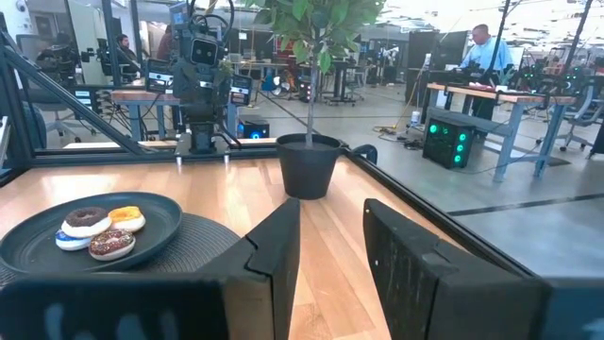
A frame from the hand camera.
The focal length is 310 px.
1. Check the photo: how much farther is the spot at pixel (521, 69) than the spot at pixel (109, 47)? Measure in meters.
0.87 m
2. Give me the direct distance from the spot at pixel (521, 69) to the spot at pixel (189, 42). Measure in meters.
3.62 m
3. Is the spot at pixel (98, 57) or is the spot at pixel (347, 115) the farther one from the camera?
The spot at pixel (347, 115)
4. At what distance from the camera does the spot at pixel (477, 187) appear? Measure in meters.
2.85 m
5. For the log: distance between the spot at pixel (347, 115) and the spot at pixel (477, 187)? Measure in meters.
2.18 m
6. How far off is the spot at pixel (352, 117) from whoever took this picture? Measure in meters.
4.48 m
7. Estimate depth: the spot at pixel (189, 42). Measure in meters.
0.57 m
